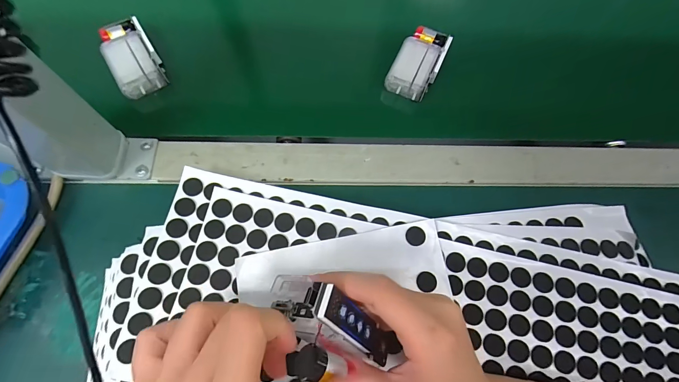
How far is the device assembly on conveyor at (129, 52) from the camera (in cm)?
30.9
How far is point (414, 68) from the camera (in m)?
0.318
